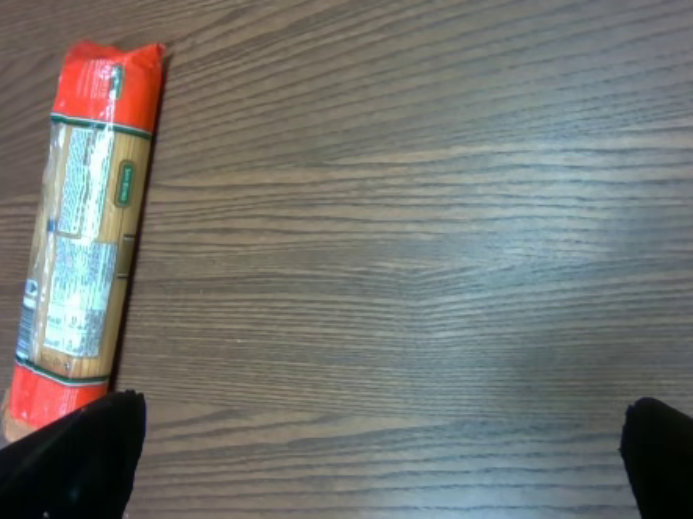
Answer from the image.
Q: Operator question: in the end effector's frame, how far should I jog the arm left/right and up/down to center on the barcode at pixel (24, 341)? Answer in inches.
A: Left: 10.5in, down: 6.1in
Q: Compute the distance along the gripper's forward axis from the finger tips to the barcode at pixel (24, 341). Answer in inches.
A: Approximately 9.1in
